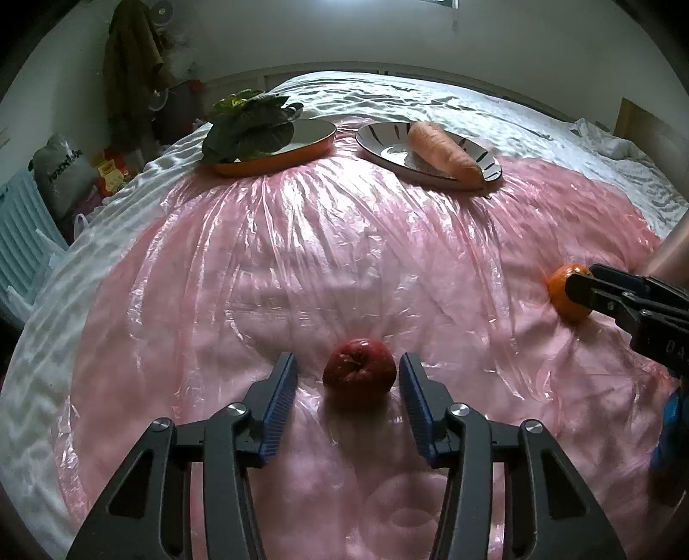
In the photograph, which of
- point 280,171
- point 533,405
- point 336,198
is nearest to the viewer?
point 533,405

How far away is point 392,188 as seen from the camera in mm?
216

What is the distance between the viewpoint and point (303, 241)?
0.16 meters

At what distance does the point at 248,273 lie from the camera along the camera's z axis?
14.7 cm

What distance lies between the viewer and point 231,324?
0.13 metres

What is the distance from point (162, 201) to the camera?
0.21m

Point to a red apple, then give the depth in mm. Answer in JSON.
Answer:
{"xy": [360, 373], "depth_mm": 99}

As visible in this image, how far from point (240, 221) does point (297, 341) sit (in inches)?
4.07

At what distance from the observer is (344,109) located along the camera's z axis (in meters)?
0.39

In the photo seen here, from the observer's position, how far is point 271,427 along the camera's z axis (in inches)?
2.76

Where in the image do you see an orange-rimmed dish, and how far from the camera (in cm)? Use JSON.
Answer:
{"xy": [276, 162], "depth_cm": 24.0}

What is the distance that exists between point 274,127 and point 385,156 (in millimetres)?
138

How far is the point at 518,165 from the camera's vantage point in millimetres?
290

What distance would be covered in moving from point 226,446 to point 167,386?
0.07 metres

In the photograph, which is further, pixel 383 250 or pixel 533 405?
pixel 383 250

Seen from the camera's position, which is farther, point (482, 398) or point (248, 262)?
point (248, 262)

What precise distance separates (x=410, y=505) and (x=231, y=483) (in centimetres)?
8.2

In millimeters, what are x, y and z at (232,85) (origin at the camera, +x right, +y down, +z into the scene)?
(-792, -1442, 1312)

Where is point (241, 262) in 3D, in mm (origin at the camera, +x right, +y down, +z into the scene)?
(-63, -17, 152)
